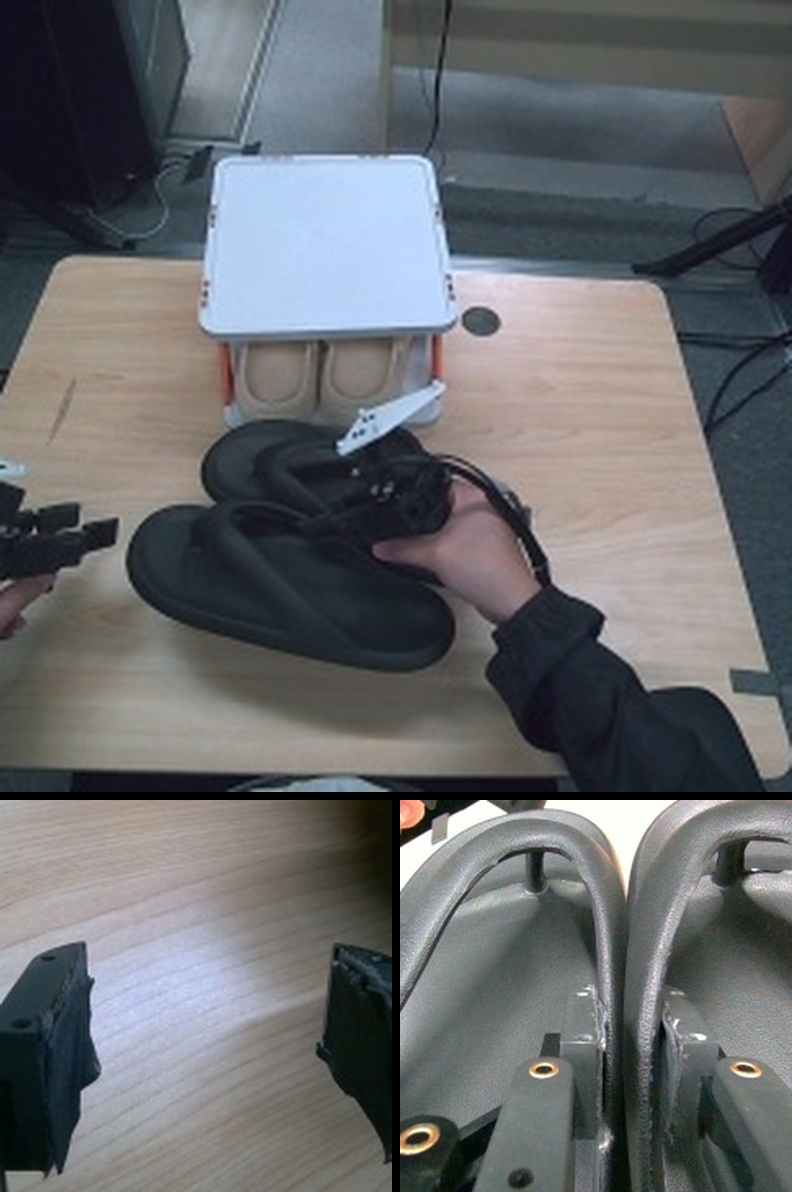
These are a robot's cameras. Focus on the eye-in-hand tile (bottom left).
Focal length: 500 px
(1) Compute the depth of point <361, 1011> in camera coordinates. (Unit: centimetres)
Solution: 9.3 centimetres or so.
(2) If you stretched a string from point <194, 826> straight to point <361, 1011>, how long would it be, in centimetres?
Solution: Roughly 12.7 centimetres.
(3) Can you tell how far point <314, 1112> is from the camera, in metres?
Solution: Maybe 0.168 metres.
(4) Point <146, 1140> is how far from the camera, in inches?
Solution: Roughly 5.7 inches.
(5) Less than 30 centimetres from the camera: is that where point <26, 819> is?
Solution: Yes.
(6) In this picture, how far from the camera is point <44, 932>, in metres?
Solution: 0.157 metres or so.
